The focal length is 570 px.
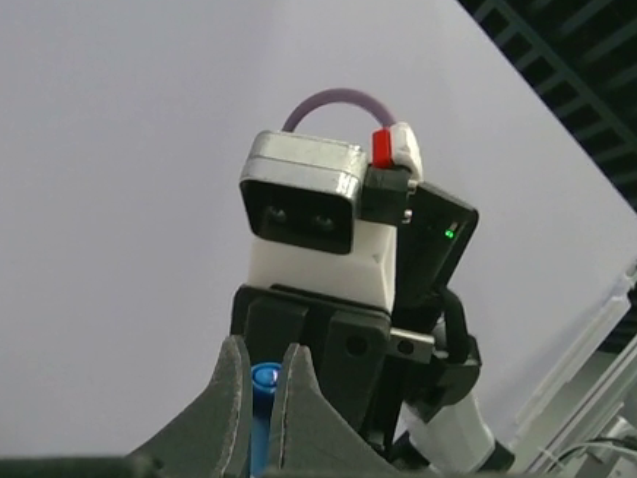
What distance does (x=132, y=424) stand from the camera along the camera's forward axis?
2.470 feet

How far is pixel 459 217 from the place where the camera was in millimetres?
276

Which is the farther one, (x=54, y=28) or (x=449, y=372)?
(x=54, y=28)

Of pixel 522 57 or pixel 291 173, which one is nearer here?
pixel 291 173

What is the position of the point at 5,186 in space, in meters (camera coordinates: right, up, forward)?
(-0.427, 0.072, 0.769)

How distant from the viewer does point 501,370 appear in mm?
828

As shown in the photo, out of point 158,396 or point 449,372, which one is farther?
point 158,396

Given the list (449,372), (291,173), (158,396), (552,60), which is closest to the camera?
(291,173)

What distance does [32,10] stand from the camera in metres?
0.799

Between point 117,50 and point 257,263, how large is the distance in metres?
0.694

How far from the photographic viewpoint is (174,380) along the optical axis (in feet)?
2.517

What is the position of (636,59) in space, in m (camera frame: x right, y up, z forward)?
(1.604, 0.902, 3.012)

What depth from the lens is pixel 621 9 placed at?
2.950 meters

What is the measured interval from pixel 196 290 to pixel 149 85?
0.293m

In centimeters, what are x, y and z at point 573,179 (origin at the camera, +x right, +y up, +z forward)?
(37.8, 8.7, 86.9)

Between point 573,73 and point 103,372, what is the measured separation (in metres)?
3.154

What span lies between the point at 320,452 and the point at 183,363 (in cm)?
73.1

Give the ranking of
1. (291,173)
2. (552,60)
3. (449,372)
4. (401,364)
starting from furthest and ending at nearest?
1. (552,60)
2. (449,372)
3. (401,364)
4. (291,173)

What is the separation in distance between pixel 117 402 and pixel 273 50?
1.765 feet

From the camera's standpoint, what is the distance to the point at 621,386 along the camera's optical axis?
0.695 metres

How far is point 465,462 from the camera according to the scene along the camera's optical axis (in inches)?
17.23

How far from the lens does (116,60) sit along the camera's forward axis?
80.7cm

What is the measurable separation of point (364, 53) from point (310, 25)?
0.087m
